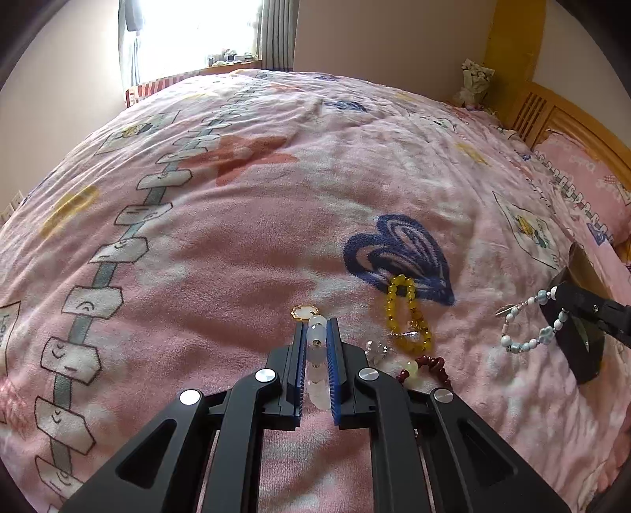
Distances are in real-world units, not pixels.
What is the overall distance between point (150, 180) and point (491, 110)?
2042mm

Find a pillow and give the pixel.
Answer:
(584, 178)

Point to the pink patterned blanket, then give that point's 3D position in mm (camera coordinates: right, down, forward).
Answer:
[256, 245], at (-51, -24, 213)

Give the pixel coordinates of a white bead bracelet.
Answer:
(318,357)

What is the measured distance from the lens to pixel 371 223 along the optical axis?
25.0cm

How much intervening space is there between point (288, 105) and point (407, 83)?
4.925 ft

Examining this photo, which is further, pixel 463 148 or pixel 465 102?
pixel 465 102

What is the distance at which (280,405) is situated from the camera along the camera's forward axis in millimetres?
70

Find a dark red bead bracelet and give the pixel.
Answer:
(428, 369)

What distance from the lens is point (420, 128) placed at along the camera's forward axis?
0.527m

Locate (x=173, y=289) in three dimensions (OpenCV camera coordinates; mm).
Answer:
(-116, 15, 175)

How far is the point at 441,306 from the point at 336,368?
0.560ft

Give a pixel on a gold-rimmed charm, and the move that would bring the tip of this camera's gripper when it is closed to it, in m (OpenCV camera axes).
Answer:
(304, 312), offset (-0.007, -0.004, 0.055)

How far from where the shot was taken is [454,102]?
1211mm

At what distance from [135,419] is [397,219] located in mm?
310

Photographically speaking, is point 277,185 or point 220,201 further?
point 277,185

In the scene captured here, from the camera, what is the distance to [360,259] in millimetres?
221

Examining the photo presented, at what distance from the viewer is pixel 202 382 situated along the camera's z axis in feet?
0.461

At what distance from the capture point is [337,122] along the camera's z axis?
0.452m

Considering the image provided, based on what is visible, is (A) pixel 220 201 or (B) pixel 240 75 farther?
(B) pixel 240 75

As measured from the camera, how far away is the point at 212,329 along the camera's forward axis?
16.5cm

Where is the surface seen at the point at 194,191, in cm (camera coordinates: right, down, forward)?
(-14.4, -9.7, 25.6)

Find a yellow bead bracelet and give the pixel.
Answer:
(408,316)
